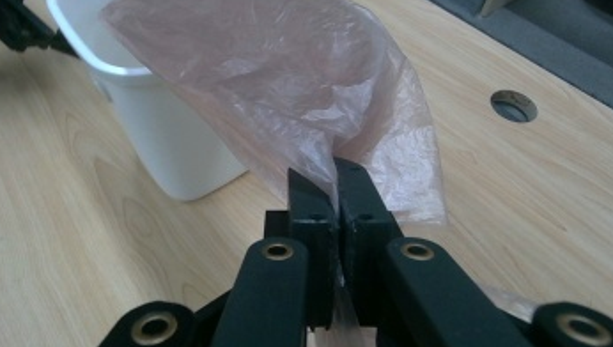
The z-distance from the camera to the small white bin at column 155, row 121 is 24 centimetres.
The z-distance from the camera to pixel column 55, row 231 is 31 centimetres.
The z-distance from the camera to pixel column 54, row 275 is 29 centimetres.
The z-distance from the camera to pixel column 158, row 2 is 18 centimetres.
